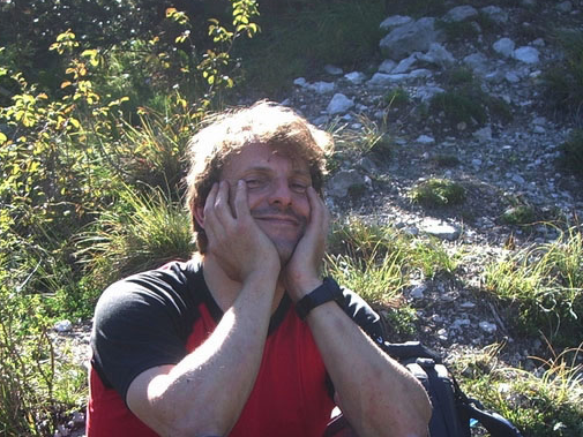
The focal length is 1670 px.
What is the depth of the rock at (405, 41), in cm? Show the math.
Opposite edges: (380, 49), (438, 30)
Real span ~ 22.8 cm
Span in the image = sqrt((438 - 380)**2 + (49 - 30)**2) = 61 px
Distance = focal length * real span / span in the image = 1670 * 22.8 / 61 = 624.2 cm
